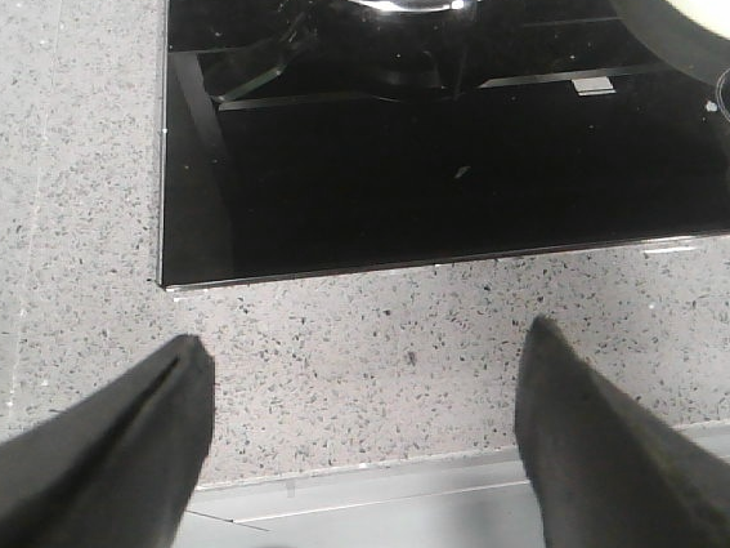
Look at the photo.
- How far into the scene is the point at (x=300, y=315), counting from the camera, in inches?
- I'd say 11.4in.
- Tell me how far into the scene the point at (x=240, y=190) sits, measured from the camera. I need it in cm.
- Approximately 31.2cm.
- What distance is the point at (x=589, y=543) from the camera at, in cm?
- I'd say 8.9cm.
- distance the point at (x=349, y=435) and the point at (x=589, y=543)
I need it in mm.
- 187mm or so.
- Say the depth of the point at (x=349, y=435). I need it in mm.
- It's about 270mm away.
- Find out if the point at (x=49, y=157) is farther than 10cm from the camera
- yes
